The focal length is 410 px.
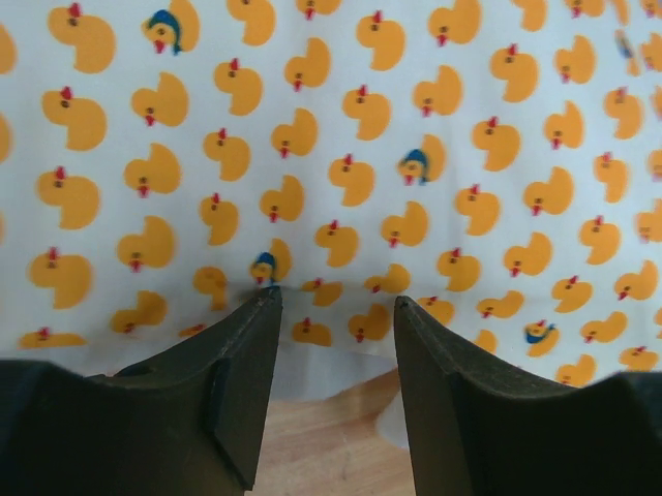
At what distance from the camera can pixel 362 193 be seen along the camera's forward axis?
142 millimetres

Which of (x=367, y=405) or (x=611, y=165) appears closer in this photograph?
(x=611, y=165)

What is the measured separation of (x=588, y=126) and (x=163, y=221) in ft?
0.53

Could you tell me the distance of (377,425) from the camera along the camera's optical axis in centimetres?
25.0

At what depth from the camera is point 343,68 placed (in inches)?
5.30

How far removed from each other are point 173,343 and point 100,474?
0.10m

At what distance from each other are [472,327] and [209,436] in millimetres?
115

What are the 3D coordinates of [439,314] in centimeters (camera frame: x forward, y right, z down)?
(15.6, 3.9, 2.4)

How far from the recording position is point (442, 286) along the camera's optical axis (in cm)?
15.2

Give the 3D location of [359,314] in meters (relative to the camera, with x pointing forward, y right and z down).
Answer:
(0.155, 0.008, 0.024)

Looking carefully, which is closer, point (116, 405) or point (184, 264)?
point (116, 405)

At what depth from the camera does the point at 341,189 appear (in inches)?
5.54

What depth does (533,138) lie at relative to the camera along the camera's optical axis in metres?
0.15

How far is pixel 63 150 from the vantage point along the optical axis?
4.83 inches

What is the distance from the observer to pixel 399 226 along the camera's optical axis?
147mm

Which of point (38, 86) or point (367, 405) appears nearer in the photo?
point (38, 86)

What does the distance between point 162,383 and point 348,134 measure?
0.336 ft
